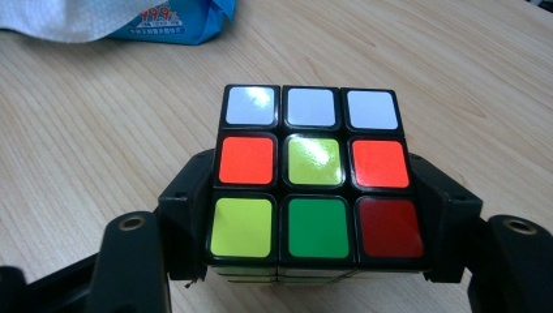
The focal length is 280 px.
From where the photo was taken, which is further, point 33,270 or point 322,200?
point 33,270

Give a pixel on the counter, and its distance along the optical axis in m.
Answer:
[98, 131], 0.172 m

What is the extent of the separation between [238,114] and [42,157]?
14.7 centimetres

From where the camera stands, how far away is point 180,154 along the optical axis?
0.551 ft

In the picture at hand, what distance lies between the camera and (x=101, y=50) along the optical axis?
20.9cm

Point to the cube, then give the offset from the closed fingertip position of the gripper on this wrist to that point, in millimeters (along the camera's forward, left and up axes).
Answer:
[312,175], offset (-43, 0, 2)

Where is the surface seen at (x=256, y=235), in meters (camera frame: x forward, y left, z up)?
(0.063, 0.004, -0.018)

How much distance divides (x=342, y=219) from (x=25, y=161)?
18.3cm

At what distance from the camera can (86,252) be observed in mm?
136

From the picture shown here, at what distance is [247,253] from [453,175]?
0.531 ft

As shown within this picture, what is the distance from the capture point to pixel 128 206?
14.9 centimetres

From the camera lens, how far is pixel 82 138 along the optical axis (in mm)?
168

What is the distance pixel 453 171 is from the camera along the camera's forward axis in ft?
0.58

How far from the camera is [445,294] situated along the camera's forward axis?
13.8 centimetres

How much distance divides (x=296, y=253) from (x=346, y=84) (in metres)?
0.17

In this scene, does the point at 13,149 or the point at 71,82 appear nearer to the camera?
the point at 13,149

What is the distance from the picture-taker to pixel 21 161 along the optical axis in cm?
15.8

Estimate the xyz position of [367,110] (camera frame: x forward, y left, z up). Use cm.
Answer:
(7.9, -2.5, 1.3)

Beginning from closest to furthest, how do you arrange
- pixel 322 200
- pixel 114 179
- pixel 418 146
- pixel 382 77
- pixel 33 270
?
pixel 322 200
pixel 33 270
pixel 114 179
pixel 418 146
pixel 382 77
